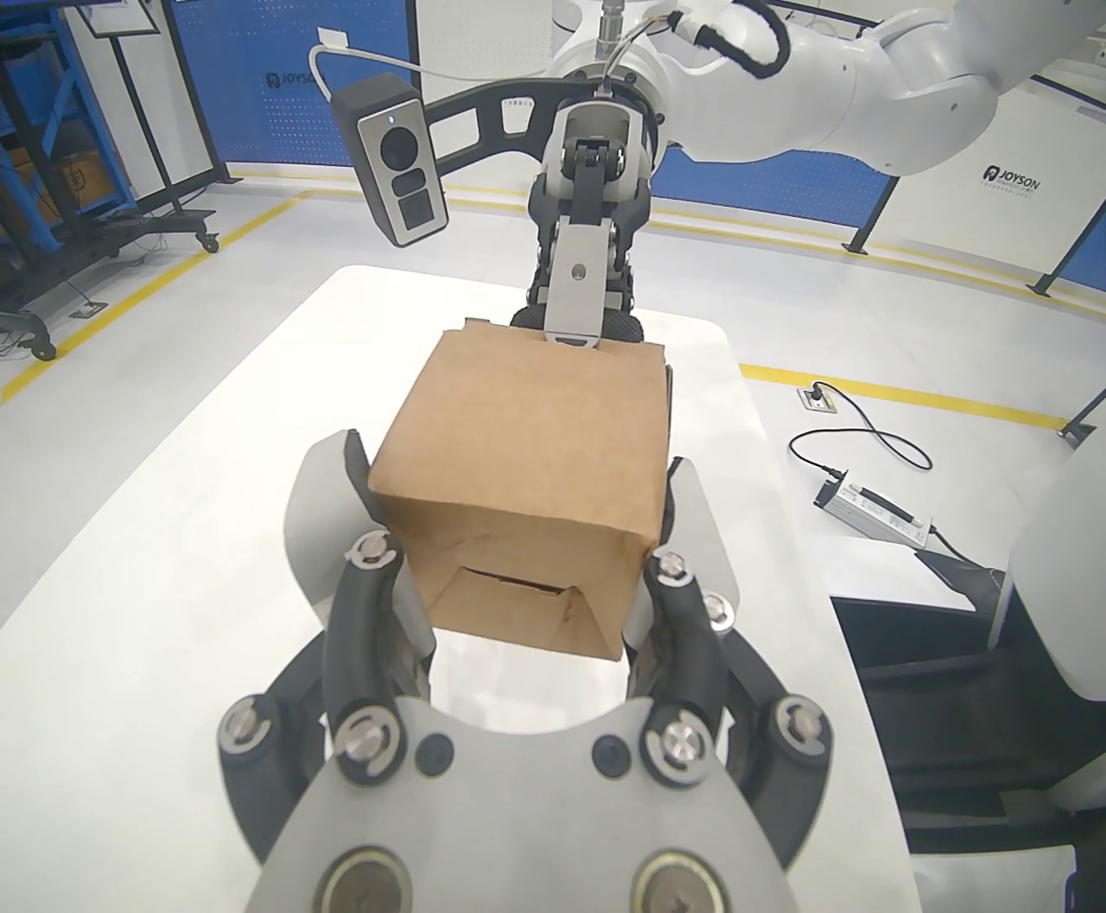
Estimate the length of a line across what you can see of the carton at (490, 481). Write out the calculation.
Real size ≈ 7.3 cm
Edges: (373, 465), (662, 506)
Size in the image = √((662 - 373)² + (506 - 465)²) = 292 px
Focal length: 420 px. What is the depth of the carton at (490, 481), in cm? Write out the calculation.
Distance from the camera = focal length · real size / size in the image = 420 · 7.3 / 292 = 10.5 cm
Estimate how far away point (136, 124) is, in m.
2.093
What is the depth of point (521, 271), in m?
2.057
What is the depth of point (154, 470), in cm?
34.4
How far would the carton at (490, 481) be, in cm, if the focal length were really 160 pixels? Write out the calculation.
Distance from the camera = focal length · real size / size in the image = 160 · 7.3 / 292 = 4.0 cm
